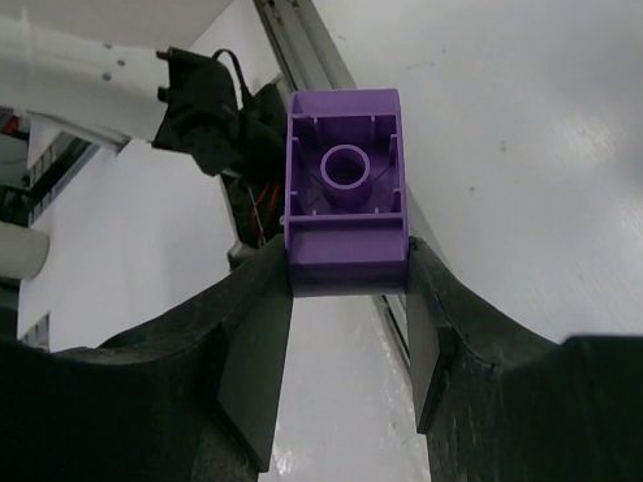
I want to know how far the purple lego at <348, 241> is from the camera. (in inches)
about 5 inches
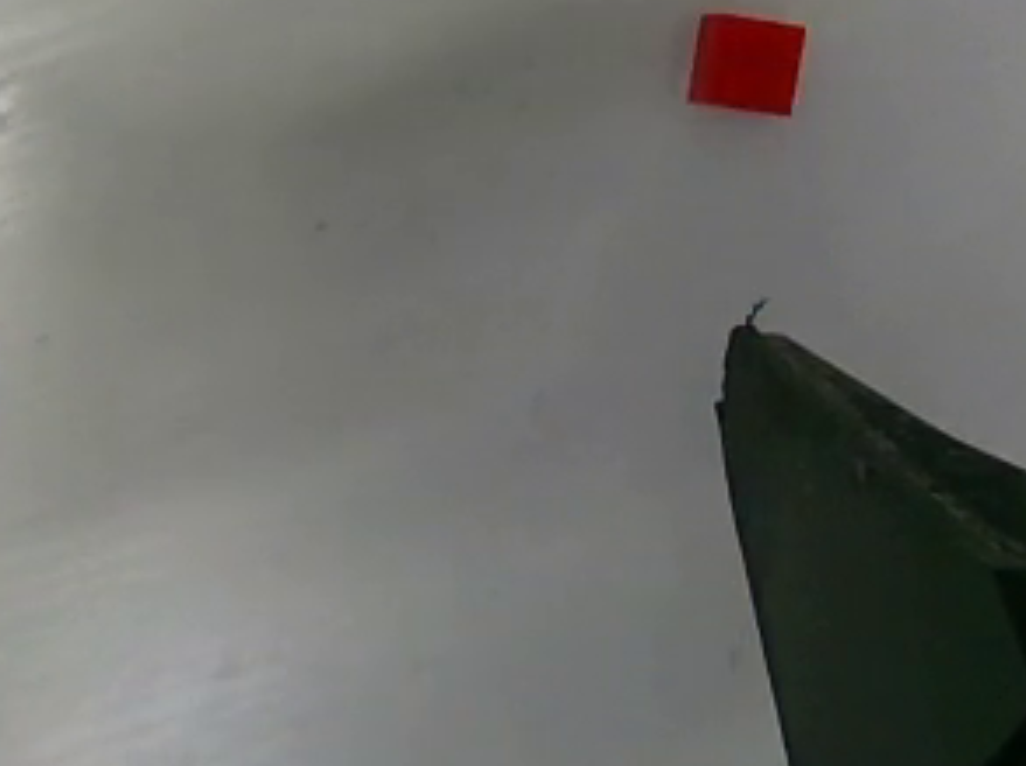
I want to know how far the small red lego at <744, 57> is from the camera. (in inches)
about 9 inches
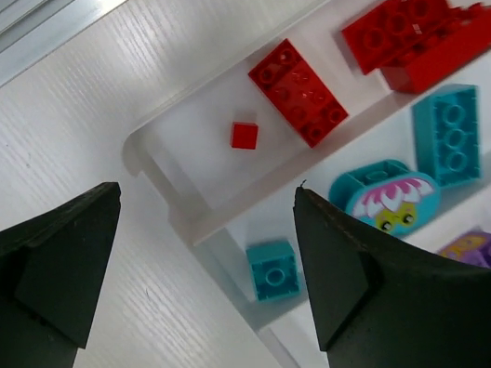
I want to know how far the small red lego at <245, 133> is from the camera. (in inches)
about 9 inches
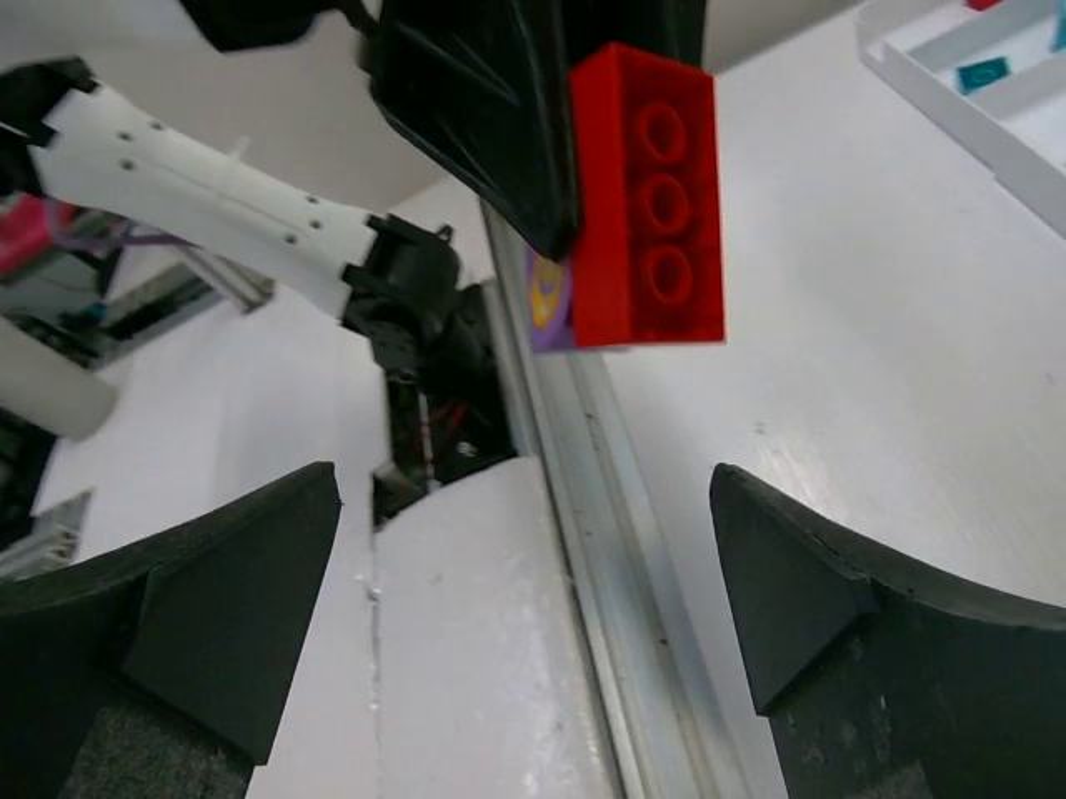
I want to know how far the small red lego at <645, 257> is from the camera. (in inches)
about 6 inches
